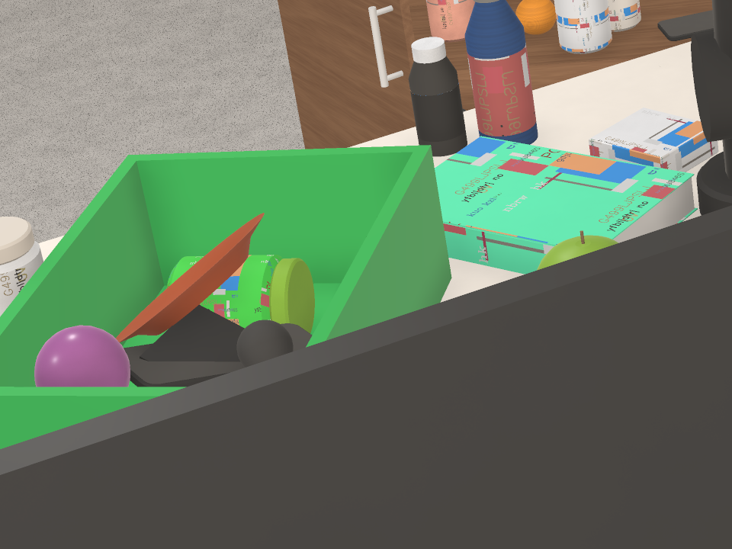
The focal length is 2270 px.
Tell me the distance between the camera and the book at (549, 201). (in m)
=> 1.9
What's the camera depth reading for pixel (463, 206)? (in m)
=> 1.9
Is the separation between the ball at (82, 360) and the camera under 2.3 m? Yes or no?
=> Yes.
please estimate depth for the box at (654, 141)
(in m)
=> 2.0
Between the bottle at (436, 98) and the ball at (82, 360), how far is it? (in m)
=> 0.6
i need the depth for pixel (92, 380)
(in m)
=> 1.6
Need to know the nearer one: pixel (300, 99) or pixel (299, 171).
=> pixel (299, 171)
